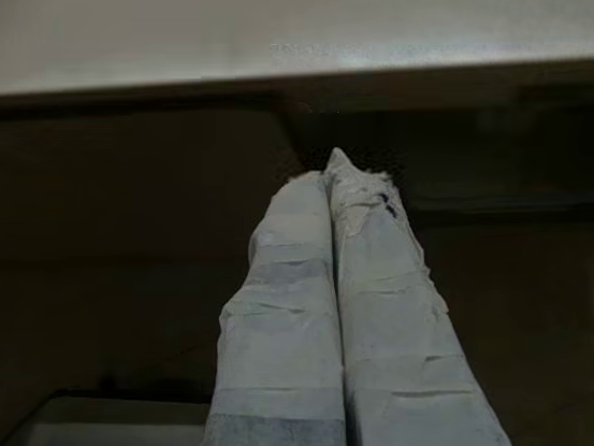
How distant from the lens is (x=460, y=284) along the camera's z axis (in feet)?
3.78

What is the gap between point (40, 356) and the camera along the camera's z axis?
4.083ft

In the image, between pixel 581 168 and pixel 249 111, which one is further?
pixel 581 168

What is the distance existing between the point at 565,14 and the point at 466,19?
35mm

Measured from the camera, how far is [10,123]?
12.01 inches

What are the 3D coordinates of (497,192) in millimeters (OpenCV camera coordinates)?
(260, -39, 910)

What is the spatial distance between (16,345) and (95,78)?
111.3 centimetres

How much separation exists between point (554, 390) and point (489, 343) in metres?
0.12

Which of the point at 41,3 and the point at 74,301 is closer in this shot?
the point at 41,3

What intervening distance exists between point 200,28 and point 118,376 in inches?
41.56

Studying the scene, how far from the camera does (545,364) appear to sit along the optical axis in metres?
1.12

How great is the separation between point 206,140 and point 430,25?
134 millimetres

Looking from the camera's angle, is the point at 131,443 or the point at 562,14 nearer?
the point at 562,14

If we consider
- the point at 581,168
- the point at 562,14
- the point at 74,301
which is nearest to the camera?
the point at 562,14

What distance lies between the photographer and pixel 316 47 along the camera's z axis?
26.1cm

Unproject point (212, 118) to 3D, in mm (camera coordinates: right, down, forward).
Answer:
(-38, -46, 308)

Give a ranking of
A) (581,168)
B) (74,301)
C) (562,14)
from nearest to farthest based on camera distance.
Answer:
(562,14) < (581,168) < (74,301)

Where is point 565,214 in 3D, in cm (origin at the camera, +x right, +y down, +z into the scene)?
(39.7, -1.3, 103.9)

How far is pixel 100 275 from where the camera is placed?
1234 mm

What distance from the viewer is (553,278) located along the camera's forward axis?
113.9cm

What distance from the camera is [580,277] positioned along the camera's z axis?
3.713 ft

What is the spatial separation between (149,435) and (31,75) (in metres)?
0.77

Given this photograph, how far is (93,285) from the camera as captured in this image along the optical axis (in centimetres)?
124.4
